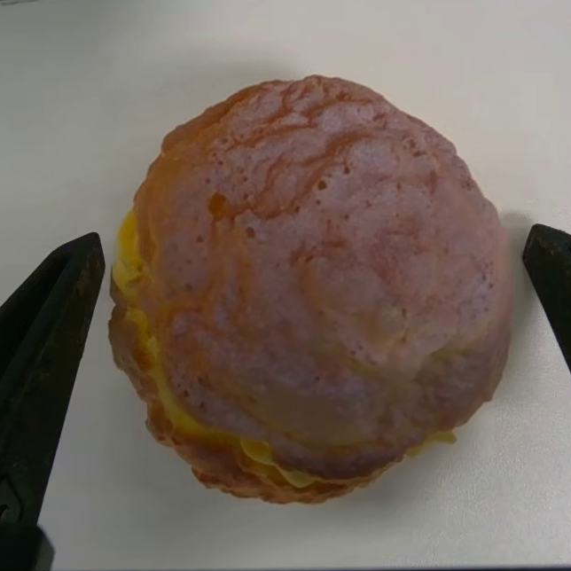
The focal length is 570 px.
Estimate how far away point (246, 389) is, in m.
0.08
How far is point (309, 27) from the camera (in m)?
0.14
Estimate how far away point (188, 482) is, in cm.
14.4
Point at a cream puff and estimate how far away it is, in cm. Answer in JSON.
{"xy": [312, 290], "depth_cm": 7.9}
